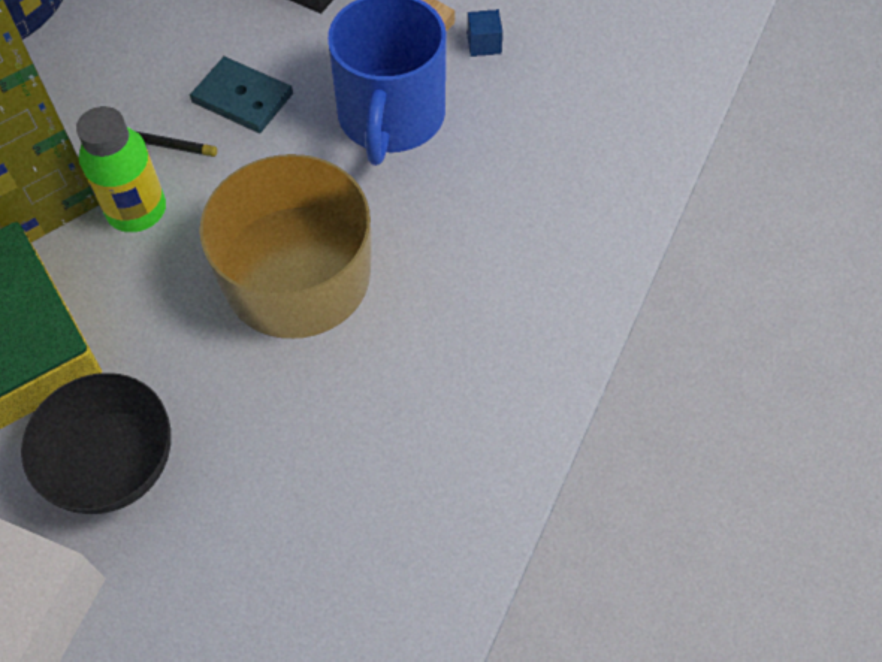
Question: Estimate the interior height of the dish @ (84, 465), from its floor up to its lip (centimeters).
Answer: Roughly 3.1 cm

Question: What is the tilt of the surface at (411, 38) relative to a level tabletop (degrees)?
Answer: Roughly 90 degrees

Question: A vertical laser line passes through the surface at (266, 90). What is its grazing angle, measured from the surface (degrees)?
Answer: Roughly 90 degrees

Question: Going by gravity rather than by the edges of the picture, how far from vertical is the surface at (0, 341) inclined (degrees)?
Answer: Roughly 90 degrees

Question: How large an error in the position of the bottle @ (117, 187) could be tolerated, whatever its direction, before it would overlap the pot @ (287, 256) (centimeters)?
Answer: Roughly 5.5 cm

